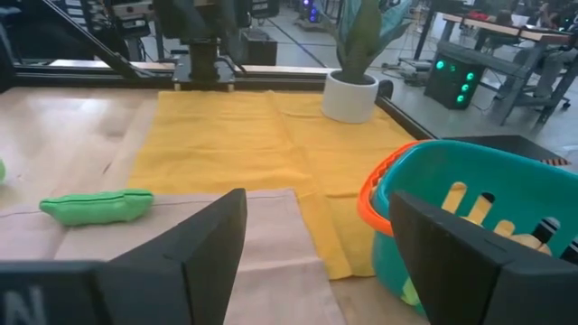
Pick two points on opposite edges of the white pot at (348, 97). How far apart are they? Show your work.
True span ≈ 9.4 cm
Edge pixels: (323, 93), (374, 102)
Span in the image = √((374 − 323)² + (102 − 93)²) = 52 px
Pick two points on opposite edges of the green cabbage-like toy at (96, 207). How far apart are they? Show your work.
True span ≈ 2.8 cm
Edge pixels: (95, 193), (98, 223)
Span in the image = √((98 − 95)² + (223 − 193)²) = 30 px
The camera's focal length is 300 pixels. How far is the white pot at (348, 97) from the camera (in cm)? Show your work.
Distance from the camera = focal length × true span ÷ span in the image = 300 × 9.4 ÷ 52 = 54.2 cm
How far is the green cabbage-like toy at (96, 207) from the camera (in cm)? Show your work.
Distance from the camera = focal length × true span ÷ span in the image = 300 × 2.8 ÷ 30 = 28.0 cm
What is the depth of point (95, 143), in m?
0.410
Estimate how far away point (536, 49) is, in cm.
260.6
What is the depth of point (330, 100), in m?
0.543
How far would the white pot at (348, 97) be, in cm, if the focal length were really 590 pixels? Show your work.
Distance from the camera = focal length × true span ÷ span in the image = 590 × 9.4 ÷ 52 = 106.7 cm
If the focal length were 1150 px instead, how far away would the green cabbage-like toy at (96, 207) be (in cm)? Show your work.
Distance from the camera = focal length × true span ÷ span in the image = 1150 × 2.8 ÷ 30 = 107.3 cm
